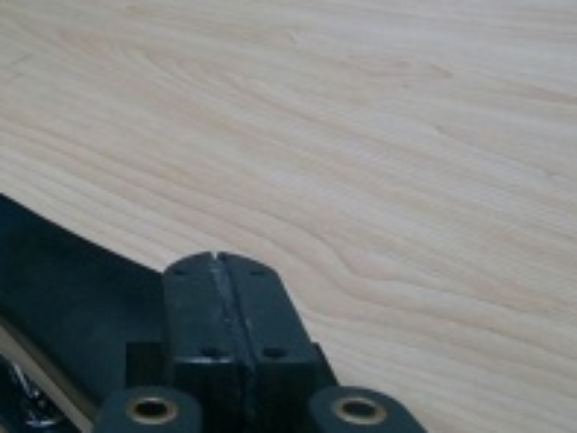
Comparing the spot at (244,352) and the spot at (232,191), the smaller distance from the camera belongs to the spot at (244,352).
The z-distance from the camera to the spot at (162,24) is 46.3 centimeters.
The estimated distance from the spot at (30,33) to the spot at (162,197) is 25.7 centimeters.
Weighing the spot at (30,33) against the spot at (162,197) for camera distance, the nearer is the spot at (162,197).
